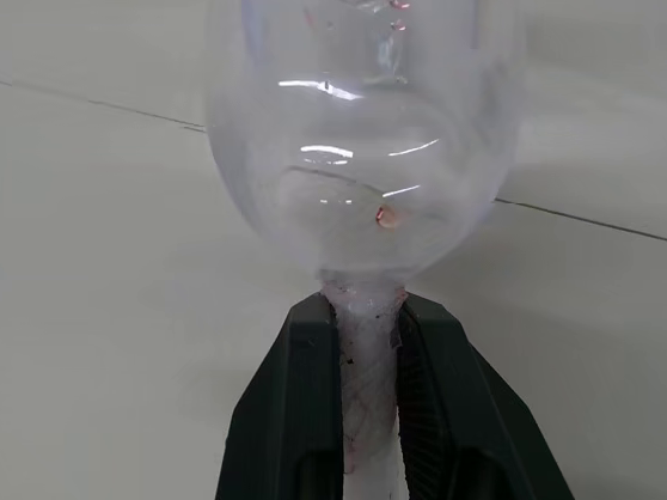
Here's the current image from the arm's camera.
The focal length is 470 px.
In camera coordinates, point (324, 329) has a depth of 7.4 cm.
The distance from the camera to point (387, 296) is 8.6 cm.
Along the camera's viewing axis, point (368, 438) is 8.2 cm out.
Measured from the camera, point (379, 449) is 8.3 cm away.
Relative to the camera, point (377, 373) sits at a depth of 8.3 cm.
